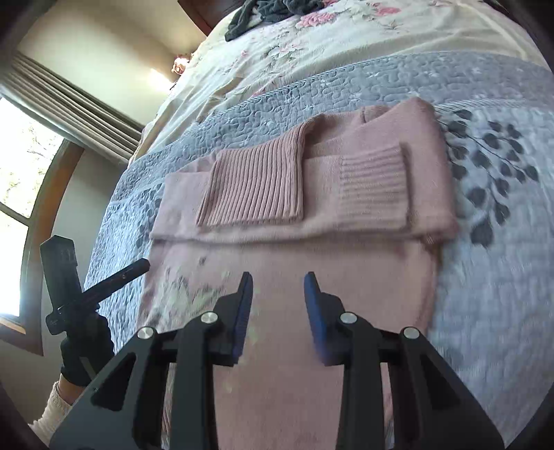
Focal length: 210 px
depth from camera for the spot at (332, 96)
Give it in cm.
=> 30.7 cm.
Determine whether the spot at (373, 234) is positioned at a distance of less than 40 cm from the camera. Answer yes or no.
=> Yes.
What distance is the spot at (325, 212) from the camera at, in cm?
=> It's roughly 21.9 cm from the lens.
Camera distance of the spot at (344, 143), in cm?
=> It's 24.4 cm away.
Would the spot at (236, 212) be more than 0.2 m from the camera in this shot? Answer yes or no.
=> Yes.
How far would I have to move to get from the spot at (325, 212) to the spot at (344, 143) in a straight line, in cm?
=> Around 10.0 cm, point to point.
